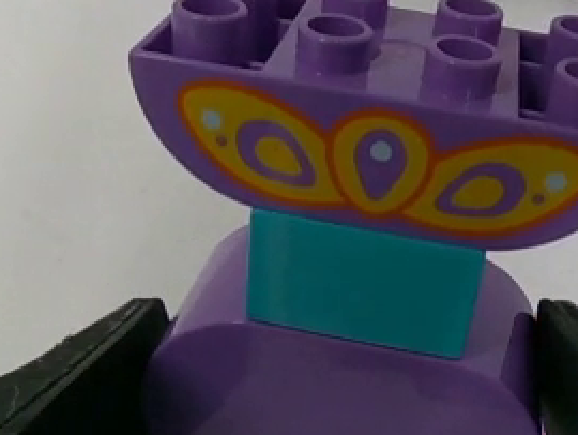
* **point 43,313 depth from viewpoint:** 45.4 cm.
* **estimated 3D distance, point 43,313 to point 163,3:** 17.3 cm.
* **Euclidean distance point 163,414 to point 163,114:** 5.3 cm.
* **point 249,22 vs point 163,414 closest:** Point 249,22.
